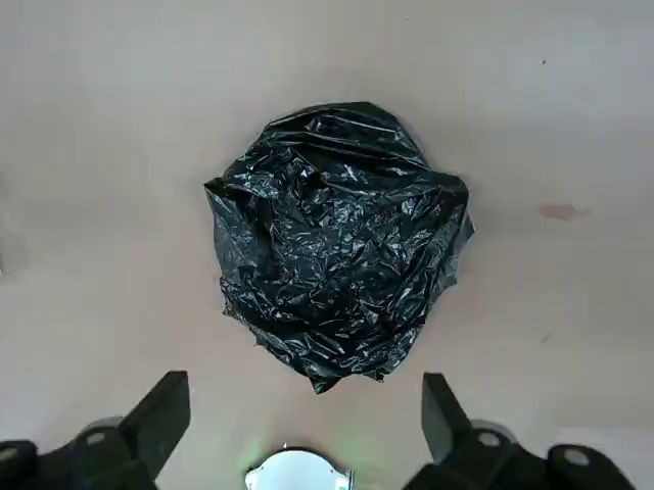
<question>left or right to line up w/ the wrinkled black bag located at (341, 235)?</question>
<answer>right</answer>
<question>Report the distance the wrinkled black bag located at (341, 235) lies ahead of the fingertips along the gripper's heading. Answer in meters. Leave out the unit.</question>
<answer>0.394</answer>
